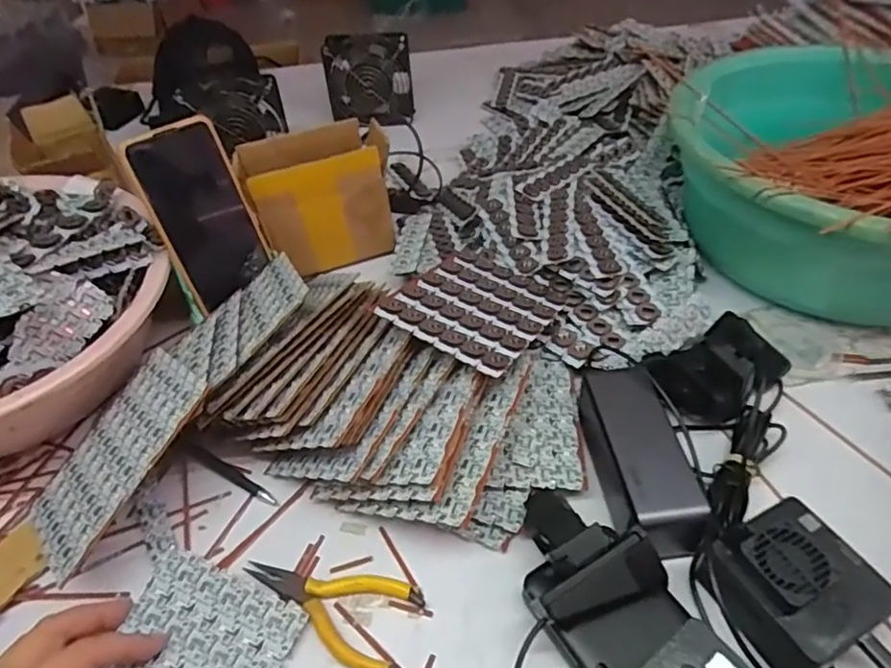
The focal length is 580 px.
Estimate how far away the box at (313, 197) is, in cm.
60.8
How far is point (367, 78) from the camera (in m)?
0.815
